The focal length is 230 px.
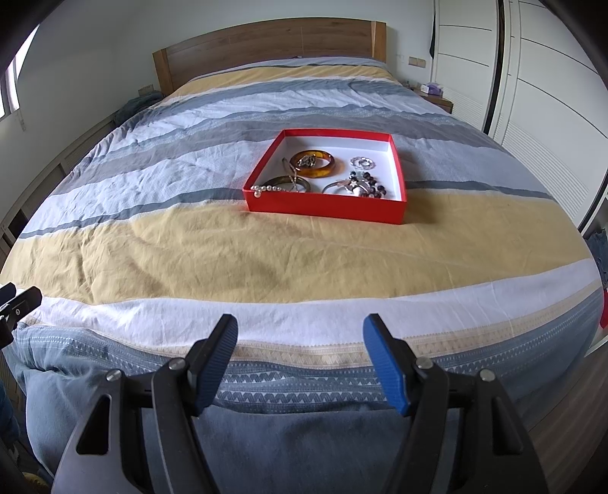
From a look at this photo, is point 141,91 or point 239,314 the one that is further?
point 141,91

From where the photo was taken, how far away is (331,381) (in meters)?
0.158

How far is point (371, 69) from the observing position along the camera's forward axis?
1082 mm

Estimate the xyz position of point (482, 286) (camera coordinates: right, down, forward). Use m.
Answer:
(0.200, 0.033, 0.198)

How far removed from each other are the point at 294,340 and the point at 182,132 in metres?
0.692

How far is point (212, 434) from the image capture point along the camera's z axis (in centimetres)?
11.0

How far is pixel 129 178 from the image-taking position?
422 millimetres

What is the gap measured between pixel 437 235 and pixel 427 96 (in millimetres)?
1739

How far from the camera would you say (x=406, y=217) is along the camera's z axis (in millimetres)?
274

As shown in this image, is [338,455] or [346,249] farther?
[346,249]

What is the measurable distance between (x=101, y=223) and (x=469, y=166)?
737 mm

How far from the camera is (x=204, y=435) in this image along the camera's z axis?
109 millimetres

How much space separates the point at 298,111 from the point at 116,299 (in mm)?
626

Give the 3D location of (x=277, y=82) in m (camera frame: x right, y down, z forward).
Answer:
(-0.121, -0.917, 0.983)

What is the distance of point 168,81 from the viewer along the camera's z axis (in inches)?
50.59

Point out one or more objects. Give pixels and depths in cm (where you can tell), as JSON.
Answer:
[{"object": "pearl string", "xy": [266, 188]}, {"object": "red box", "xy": [323, 207], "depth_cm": 27.4}, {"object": "bed", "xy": [228, 247], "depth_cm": 25.3}]

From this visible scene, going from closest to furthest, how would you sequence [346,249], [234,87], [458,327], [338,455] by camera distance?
1. [338,455]
2. [458,327]
3. [346,249]
4. [234,87]

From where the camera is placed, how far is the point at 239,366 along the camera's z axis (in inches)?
6.64
